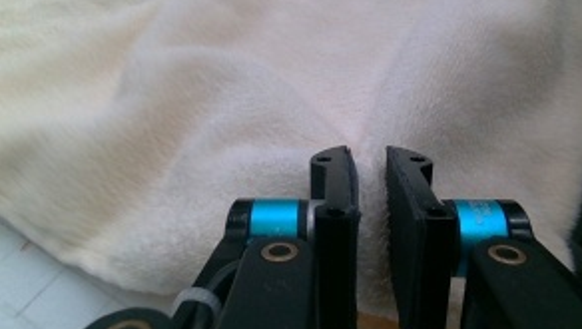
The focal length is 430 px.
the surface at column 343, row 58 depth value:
23.3 cm
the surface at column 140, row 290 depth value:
14.0 cm
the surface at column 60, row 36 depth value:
25.3 cm
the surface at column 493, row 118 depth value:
17.1 cm
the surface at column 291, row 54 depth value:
23.8 cm
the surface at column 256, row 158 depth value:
17.5 cm
